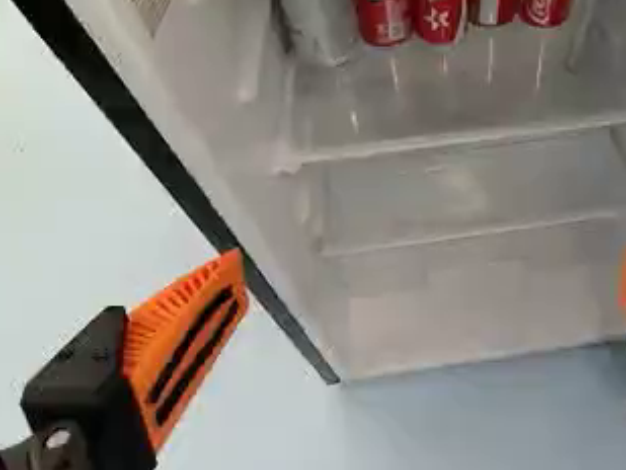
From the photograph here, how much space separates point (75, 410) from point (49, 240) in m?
0.926

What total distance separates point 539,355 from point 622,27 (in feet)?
1.487

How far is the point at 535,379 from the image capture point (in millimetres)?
647

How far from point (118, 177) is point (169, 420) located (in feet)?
3.049

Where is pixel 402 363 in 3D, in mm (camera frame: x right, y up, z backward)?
(119, -168, -662)

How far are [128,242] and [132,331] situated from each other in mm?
814

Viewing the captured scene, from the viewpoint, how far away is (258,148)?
0.390 metres

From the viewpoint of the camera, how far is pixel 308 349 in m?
0.591

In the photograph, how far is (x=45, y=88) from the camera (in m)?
1.207

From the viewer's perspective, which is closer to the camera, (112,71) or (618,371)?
(112,71)

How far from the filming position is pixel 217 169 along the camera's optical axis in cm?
32.3

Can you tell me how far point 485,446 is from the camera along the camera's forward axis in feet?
2.065

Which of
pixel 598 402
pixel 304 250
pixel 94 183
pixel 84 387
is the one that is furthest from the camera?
pixel 94 183

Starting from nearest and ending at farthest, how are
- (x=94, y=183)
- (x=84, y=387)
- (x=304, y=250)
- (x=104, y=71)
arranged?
(x=84, y=387) → (x=104, y=71) → (x=304, y=250) → (x=94, y=183)

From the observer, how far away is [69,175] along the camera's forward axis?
104.5 centimetres

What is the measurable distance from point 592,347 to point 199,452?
541 millimetres

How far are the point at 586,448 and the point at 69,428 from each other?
2.151 feet

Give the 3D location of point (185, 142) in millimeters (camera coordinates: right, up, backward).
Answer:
(-71, 54, -298)

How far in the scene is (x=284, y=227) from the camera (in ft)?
1.457

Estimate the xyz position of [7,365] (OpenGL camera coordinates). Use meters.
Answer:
(-0.426, -0.178, -0.861)

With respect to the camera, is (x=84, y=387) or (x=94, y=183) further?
(x=94, y=183)

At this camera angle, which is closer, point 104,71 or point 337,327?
point 104,71

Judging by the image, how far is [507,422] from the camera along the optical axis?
0.635 meters
